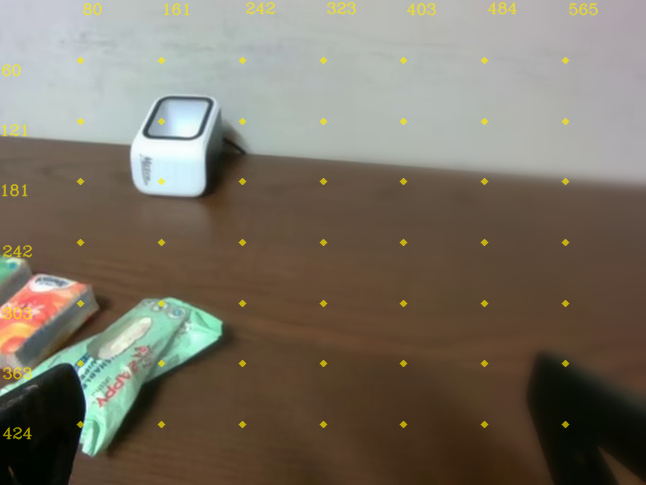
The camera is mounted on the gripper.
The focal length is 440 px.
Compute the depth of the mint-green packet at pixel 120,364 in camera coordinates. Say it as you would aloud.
Two hundred fifty-six millimetres
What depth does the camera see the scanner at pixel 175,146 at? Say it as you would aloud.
Four hundred sixty-eight millimetres
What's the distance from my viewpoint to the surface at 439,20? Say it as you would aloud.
Four hundred ninety-five millimetres
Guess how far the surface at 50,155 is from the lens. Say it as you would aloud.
Five hundred eighty-six millimetres
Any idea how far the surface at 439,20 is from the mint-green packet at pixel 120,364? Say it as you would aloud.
Four hundred seventy-four millimetres
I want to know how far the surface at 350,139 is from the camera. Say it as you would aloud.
Five hundred eighty-three millimetres
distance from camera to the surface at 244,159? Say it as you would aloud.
Five hundred ninety-three millimetres
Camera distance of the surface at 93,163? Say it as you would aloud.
Five hundred sixty-nine millimetres
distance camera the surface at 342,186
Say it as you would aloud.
Five hundred thirty-five millimetres
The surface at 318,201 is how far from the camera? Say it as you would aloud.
Five hundred three millimetres
